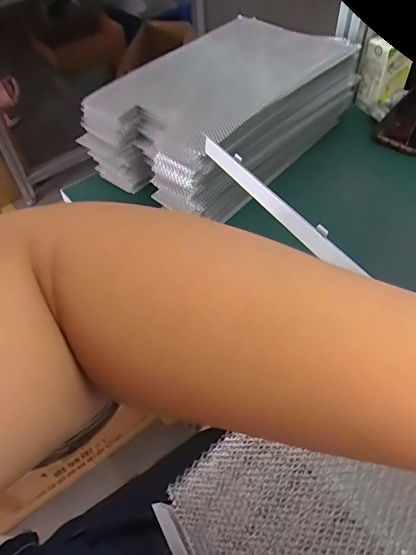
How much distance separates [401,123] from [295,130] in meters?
0.312

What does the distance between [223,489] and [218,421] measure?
0.161 m

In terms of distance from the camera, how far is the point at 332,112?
0.646 m

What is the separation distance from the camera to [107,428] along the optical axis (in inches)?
38.89

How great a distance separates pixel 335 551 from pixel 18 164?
2215 millimetres

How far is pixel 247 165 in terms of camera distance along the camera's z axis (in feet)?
1.785

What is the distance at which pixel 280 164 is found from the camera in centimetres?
60.7

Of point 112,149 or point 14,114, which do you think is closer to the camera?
point 112,149

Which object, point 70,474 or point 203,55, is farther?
point 70,474

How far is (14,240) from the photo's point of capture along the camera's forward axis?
6.64 inches

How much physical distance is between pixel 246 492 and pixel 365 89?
2.083ft

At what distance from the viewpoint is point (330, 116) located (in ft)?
2.117

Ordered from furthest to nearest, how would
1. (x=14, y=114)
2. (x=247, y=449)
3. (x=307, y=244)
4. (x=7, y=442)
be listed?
(x=14, y=114), (x=247, y=449), (x=307, y=244), (x=7, y=442)

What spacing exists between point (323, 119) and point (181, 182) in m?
0.275

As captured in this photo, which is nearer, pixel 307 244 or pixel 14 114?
pixel 307 244

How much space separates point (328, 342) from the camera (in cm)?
17.9

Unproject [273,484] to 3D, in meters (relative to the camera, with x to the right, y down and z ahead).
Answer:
(0.051, 0.161, 0.330)

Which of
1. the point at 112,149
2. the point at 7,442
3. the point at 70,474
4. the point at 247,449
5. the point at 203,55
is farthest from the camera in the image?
the point at 70,474

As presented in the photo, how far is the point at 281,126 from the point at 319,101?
0.089 m

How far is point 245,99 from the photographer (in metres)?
0.525

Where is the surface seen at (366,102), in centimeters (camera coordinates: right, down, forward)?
(25.7, -28.4, 68.9)

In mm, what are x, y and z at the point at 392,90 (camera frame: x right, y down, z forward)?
(297, -302, 685)

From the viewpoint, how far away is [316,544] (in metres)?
0.307
